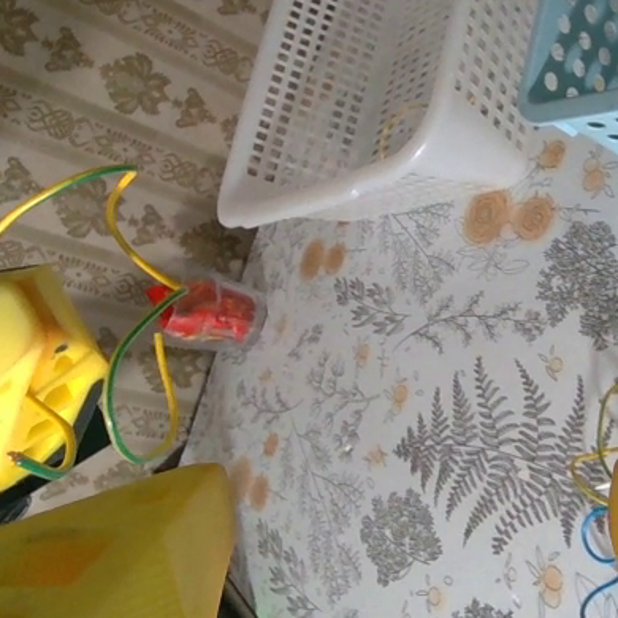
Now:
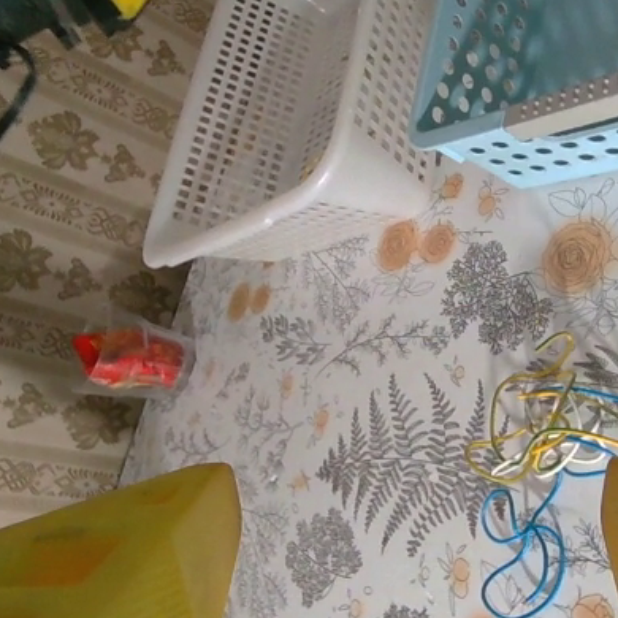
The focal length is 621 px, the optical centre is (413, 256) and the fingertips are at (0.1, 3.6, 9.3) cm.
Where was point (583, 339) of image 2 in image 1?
out of view
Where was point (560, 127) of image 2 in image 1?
out of view
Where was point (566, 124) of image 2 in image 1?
out of view
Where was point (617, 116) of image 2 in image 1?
out of view
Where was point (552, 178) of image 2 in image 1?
out of view
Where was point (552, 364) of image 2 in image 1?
out of view
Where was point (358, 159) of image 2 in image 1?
[455, 126]
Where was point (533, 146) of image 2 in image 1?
out of view
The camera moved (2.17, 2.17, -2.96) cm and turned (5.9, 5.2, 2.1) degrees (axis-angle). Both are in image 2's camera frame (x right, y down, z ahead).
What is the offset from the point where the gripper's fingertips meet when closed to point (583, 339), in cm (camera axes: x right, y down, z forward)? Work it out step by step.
Same point in image 1: out of view, so can't triangulate
Depth ≈ 29.7 cm
Right of the camera = (x - centre x) × depth / focal length = (583 - 413) × 29.7 / 621 = 8.1 cm
Down from the camera = (y - centre y) × depth / focal length = (339 - 256) × 29.7 / 621 = 4.0 cm
From the fingertips = (right, down, depth) - fingertips = (8.1, 4.0, 29.7) - (0.1, 3.6, 9.3) = (8.0, 0.4, 20.4) cm
Between the fingers? no
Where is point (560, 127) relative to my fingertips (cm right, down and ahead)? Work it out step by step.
Same point in image 1: out of view, so can't triangulate
Depth ≈ 25.3 cm
Right of the camera = (x - centre x) × depth / focal length = (560 - 413) × 25.3 / 621 = 6.0 cm
Down from the camera = (y - centre y) × depth / focal length = (127 - 256) × 25.3 / 621 = -5.3 cm
From the fingertips = (right, down, depth) - fingertips = (6.0, -5.3, 25.3) - (0.1, 3.6, 9.3) = (5.9, -8.9, 16.0) cm
Between the fingers? no
